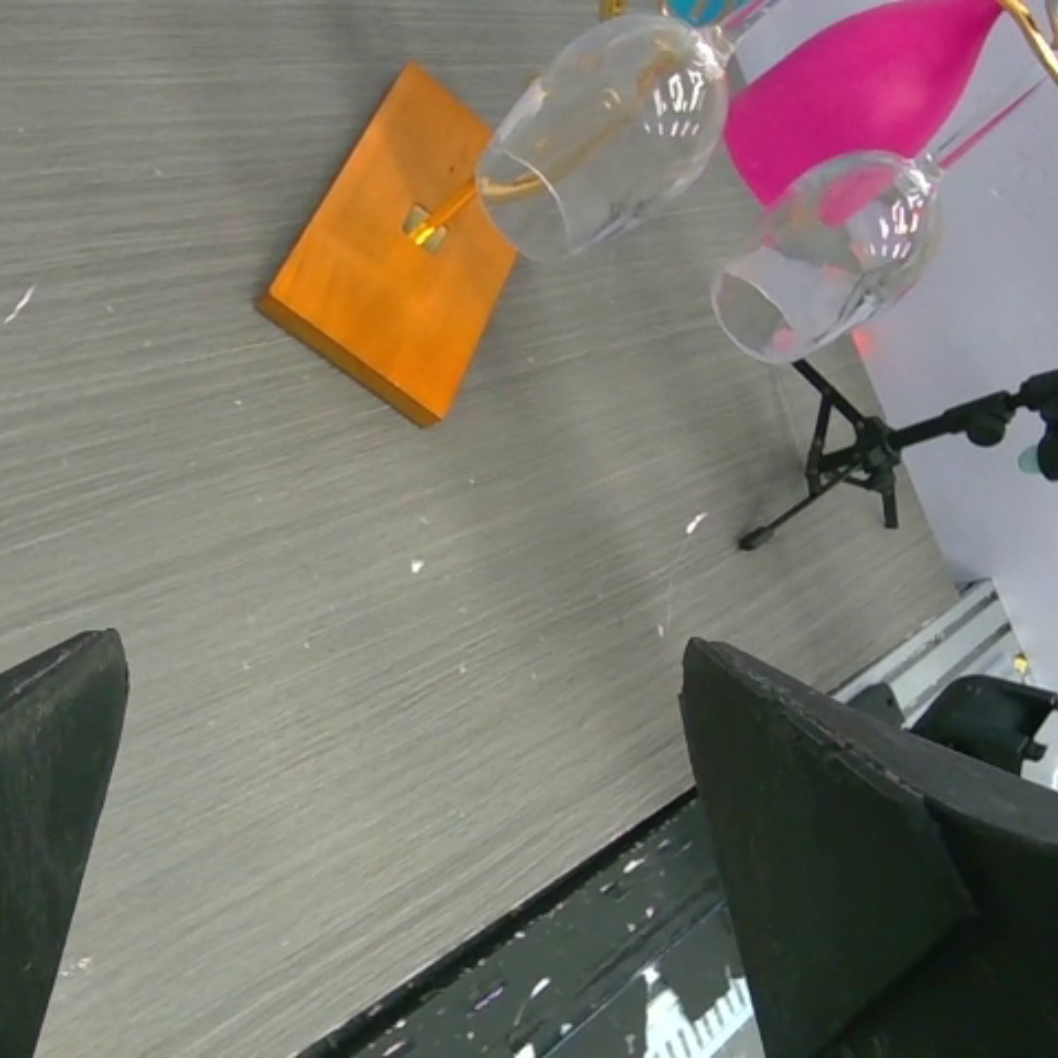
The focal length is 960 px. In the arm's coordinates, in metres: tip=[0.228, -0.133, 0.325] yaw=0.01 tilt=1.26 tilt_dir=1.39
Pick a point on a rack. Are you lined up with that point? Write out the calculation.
Rack: pixel (400, 243)
Going straight down, the gripper lands at: (38, 781)
Offset right in the picture ≈ 0.158 m
Offset up in the picture ≈ 0.310 m
Picture right, in the arm's axes = (cos(yaw), sin(yaw)) = (cos(0.01), sin(0.01)) = (1.000, 0.010)
Picture up, in the arm's axes = (-sin(yaw), cos(yaw)) = (-0.010, 1.000)
Move = offset right × picture right + offset up × picture up = 0.158 × (1.000, 0.010) + 0.310 × (-0.010, 1.000) = (0.155, 0.312) m
Goal = tip + move = (0.228, -0.133) + (0.155, 0.312) = (0.383, 0.179) m
Length of the move = √(0.155² + 0.312²) = 0.348 m
Lined up (within 0.02 m)? 0.348 ≥ 0.02, so no
